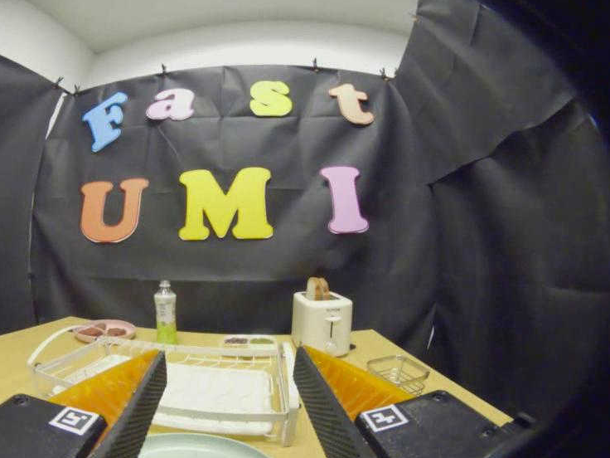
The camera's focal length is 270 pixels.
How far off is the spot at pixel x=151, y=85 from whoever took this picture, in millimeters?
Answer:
982 mm
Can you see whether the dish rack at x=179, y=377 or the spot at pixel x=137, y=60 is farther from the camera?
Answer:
the spot at pixel x=137, y=60
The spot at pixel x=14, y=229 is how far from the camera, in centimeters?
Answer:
58.6 cm
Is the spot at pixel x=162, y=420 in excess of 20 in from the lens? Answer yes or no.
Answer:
no
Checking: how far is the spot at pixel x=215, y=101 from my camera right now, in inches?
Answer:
40.8 in
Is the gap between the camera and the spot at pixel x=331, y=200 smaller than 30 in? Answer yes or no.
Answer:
no
